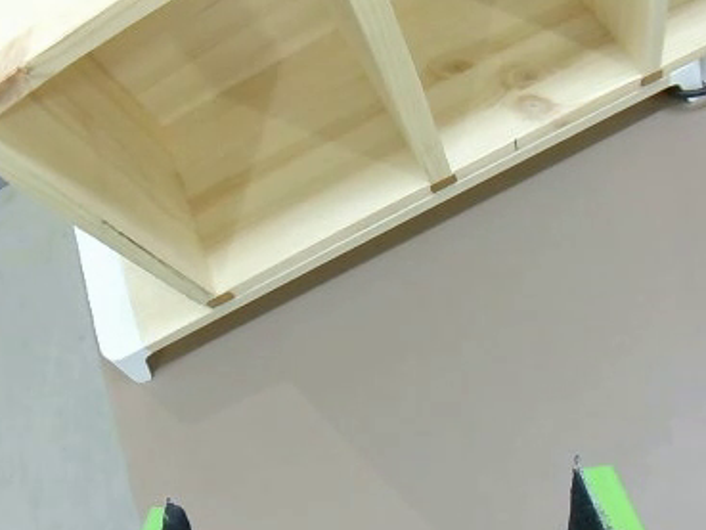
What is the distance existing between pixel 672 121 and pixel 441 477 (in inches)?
13.65

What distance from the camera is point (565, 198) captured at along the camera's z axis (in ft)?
1.771

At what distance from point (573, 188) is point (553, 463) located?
217mm

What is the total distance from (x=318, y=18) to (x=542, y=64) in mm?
190

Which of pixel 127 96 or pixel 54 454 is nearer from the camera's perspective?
pixel 127 96

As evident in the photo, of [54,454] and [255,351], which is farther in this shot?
[54,454]

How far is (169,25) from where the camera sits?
51.3 cm

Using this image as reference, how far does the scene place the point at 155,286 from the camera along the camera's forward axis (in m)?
0.555

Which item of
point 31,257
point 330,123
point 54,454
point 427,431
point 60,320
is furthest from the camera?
point 31,257

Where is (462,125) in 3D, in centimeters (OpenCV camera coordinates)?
(8.2, -10.4, 50.7)

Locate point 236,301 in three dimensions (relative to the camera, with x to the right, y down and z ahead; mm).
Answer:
(-90, 28, 530)

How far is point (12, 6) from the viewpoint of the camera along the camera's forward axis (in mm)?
295

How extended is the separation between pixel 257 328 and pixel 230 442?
98 millimetres

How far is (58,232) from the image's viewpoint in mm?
1766

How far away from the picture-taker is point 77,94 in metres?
0.424

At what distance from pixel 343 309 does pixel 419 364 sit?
0.079m

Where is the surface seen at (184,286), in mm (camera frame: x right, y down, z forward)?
(-120, 14, 485)

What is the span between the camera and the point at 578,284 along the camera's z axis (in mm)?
513

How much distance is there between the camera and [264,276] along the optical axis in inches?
20.51

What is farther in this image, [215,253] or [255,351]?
[255,351]

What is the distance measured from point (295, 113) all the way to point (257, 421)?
253 millimetres

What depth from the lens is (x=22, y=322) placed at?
1.702 metres

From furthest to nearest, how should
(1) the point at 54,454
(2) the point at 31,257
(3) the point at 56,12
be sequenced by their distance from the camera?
(2) the point at 31,257
(1) the point at 54,454
(3) the point at 56,12
